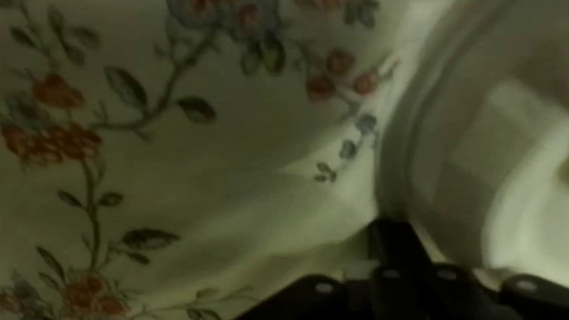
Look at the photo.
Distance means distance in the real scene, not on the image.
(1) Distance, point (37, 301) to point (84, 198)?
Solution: ~4.5 cm
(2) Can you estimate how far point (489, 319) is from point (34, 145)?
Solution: ~11.5 cm
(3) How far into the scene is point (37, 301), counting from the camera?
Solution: ~15.4 cm
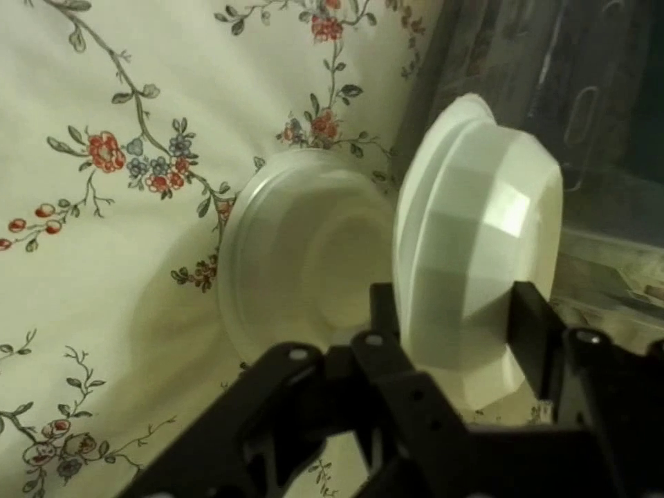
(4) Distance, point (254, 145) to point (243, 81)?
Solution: ~3.0 cm
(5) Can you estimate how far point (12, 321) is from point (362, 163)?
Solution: ~19.3 cm
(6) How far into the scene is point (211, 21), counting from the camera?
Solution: ~22.9 cm
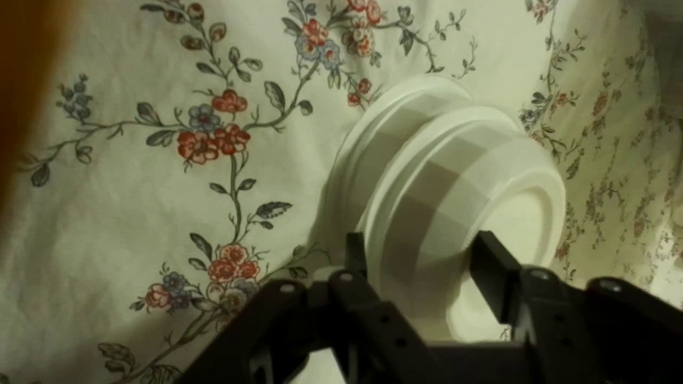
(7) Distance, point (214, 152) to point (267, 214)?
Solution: ~3.3 cm
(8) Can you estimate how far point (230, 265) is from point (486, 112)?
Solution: ~13.3 cm
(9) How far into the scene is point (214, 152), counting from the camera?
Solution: ~14.4 cm
